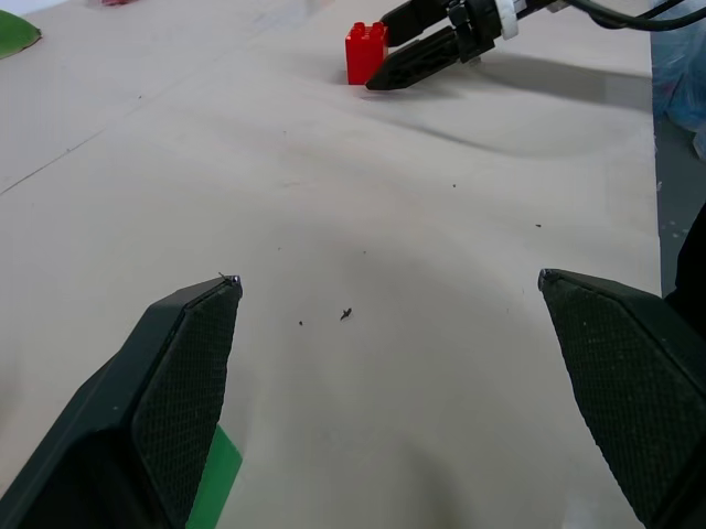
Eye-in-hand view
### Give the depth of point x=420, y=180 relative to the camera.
10.5 inches

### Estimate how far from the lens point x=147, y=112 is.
14.1 inches

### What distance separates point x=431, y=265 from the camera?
8.5 inches

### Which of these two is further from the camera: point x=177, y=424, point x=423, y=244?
point x=423, y=244

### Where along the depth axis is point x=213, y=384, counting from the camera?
3.2 inches

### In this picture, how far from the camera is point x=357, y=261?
8.7 inches

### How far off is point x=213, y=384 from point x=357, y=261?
5.7 inches

